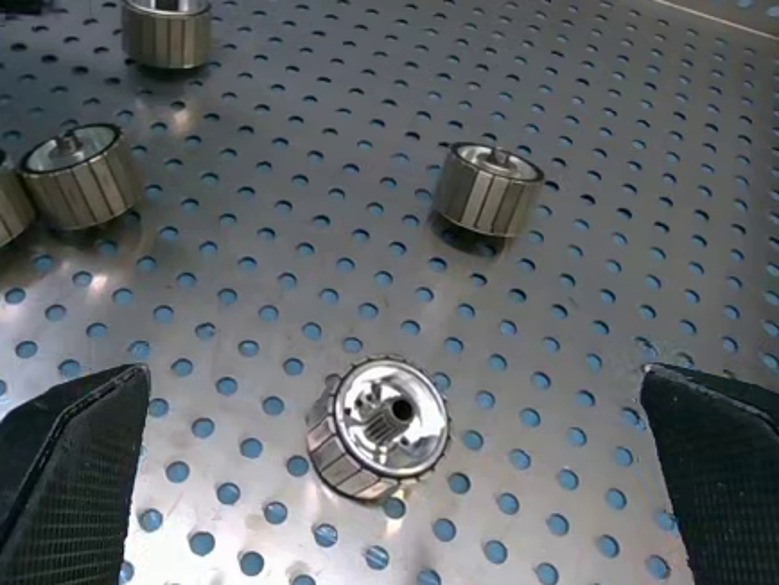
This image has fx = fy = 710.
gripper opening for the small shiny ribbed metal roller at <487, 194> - 3 centimeters
